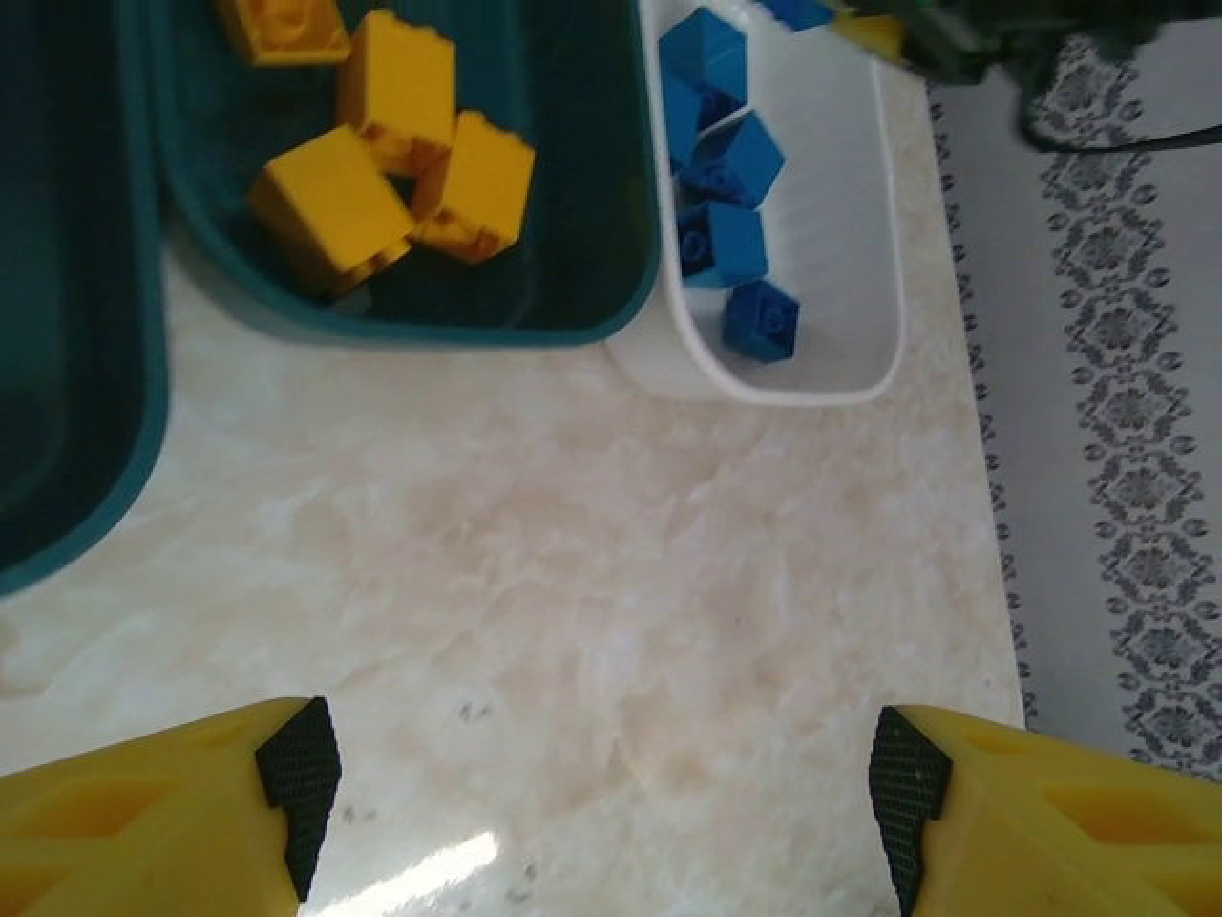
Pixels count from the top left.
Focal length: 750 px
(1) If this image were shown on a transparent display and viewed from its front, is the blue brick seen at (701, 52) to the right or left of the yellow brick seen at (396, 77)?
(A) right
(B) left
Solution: (A) right
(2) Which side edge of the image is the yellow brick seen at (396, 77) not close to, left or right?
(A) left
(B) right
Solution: (B) right
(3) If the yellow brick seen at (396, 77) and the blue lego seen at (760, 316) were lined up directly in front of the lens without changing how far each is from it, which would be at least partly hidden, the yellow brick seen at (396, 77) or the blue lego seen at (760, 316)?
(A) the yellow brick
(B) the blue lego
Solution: (B) the blue lego
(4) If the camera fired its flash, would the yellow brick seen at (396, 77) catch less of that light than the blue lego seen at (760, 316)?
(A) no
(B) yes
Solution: (A) no
